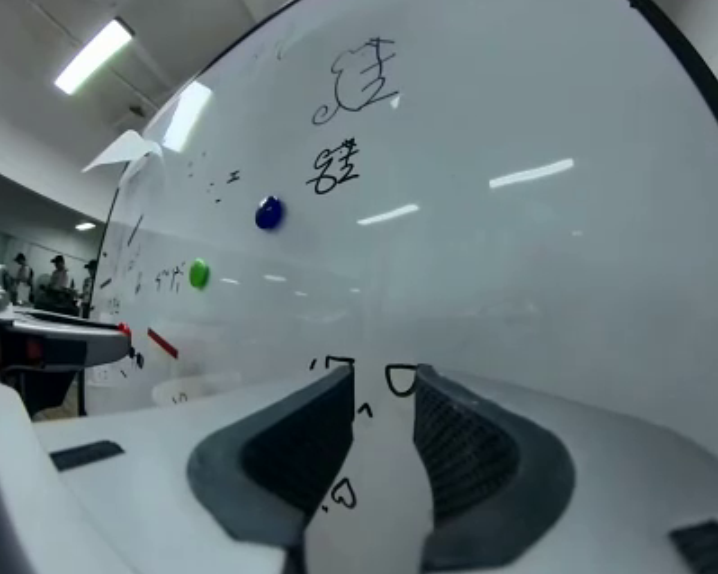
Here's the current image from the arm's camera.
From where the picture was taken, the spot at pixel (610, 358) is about 9.7 cm away.
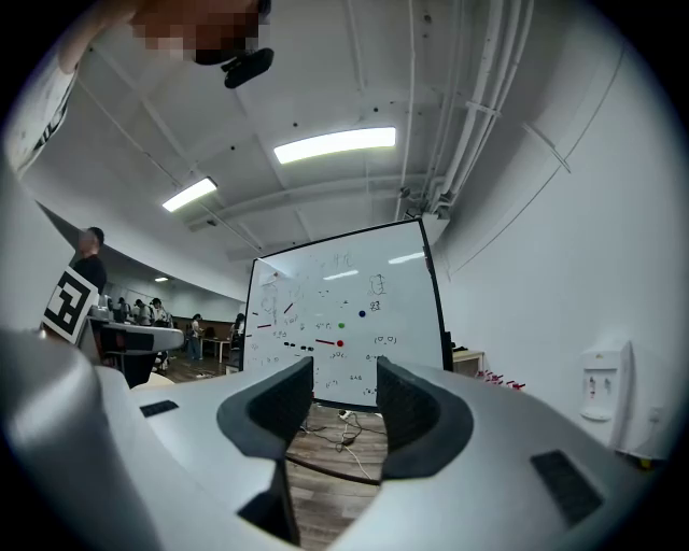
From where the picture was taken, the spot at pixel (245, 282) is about 500.0 cm away.
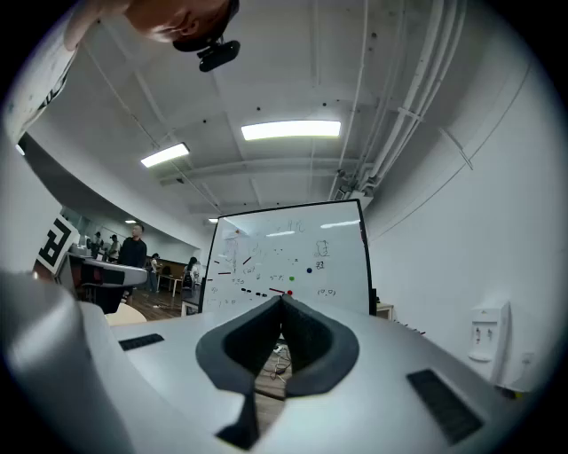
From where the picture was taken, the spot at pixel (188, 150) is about 164.2 cm away.
